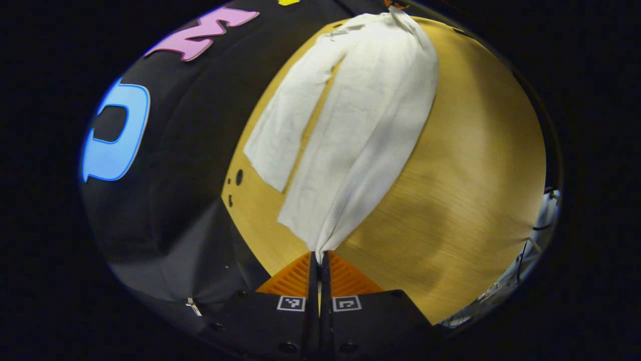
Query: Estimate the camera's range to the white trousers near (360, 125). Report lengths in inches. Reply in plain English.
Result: Looks like 9 in.
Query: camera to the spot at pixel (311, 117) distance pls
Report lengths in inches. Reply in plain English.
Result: Roughly 11 in from the viewpoint.
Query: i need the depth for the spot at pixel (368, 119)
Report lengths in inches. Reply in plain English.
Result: About 8 in from the camera.
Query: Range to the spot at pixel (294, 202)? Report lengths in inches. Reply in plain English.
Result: Estimated at 11 in.
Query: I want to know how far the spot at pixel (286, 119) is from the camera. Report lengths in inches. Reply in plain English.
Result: About 13 in from the camera.
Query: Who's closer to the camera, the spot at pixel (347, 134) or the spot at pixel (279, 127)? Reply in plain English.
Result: The spot at pixel (347, 134), it seems.
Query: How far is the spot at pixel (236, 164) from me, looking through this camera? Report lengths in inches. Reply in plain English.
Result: 19 in, roughly.
